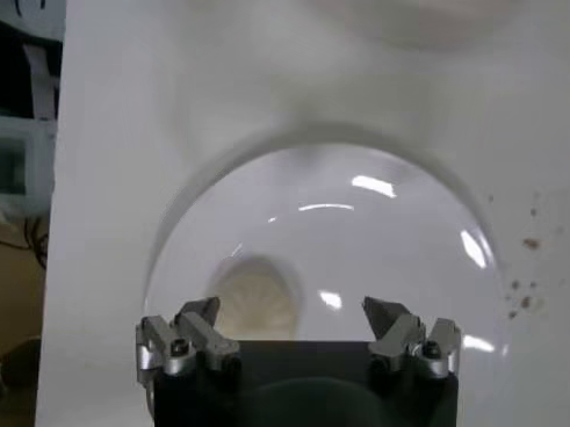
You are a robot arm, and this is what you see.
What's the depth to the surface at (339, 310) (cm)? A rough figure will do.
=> 34 cm.
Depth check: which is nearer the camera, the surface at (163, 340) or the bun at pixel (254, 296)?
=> The surface at (163, 340).
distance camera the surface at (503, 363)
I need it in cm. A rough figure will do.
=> 36 cm.
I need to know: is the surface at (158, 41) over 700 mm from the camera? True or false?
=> False.
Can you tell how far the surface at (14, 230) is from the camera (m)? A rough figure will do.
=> 0.98 m.
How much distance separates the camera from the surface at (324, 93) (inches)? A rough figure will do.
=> 14 in.
